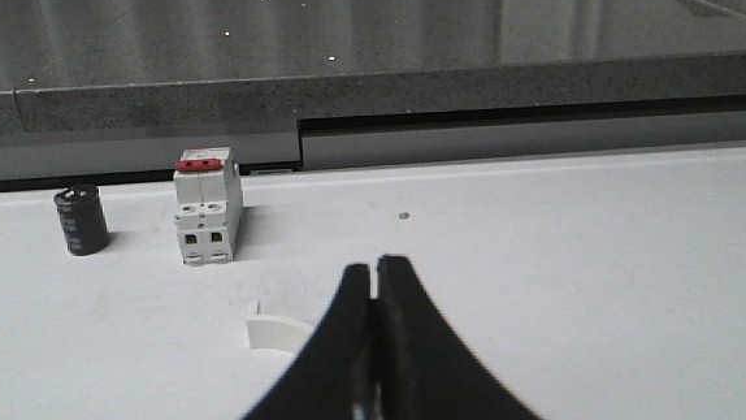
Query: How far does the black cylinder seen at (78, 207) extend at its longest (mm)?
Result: 52 millimetres
